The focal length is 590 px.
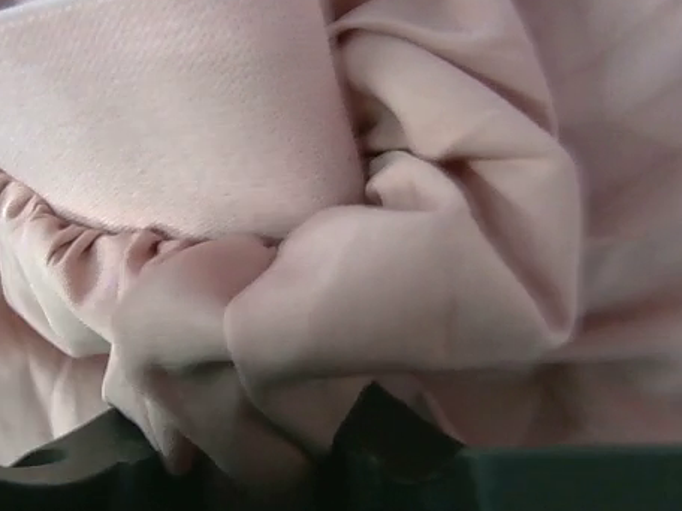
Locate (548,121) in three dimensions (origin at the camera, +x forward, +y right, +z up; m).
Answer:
(0.101, 0.034, 0.022)

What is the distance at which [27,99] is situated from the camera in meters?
0.09

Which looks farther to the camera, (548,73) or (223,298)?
(548,73)

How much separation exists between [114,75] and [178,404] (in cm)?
5.1

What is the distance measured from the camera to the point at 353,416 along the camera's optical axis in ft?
0.29

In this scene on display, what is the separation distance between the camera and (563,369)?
116 millimetres

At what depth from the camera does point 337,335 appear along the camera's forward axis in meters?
0.09

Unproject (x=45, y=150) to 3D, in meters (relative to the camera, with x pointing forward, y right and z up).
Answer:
(0.097, -0.051, 0.018)

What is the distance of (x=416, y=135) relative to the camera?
9.4 centimetres

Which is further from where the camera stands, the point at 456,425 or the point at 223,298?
the point at 456,425

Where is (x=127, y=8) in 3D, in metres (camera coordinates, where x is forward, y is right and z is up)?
(0.078, -0.029, 0.034)

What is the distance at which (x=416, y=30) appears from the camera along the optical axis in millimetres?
93

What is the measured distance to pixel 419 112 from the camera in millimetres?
93

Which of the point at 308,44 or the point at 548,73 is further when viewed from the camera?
the point at 548,73

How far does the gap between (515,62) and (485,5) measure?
1.0 cm

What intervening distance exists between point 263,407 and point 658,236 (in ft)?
0.24

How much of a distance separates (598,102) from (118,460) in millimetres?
97

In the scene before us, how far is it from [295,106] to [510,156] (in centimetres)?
3.4

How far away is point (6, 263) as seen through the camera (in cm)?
11.2

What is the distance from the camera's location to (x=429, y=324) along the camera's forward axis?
9.1 centimetres

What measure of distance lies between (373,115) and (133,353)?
0.06m
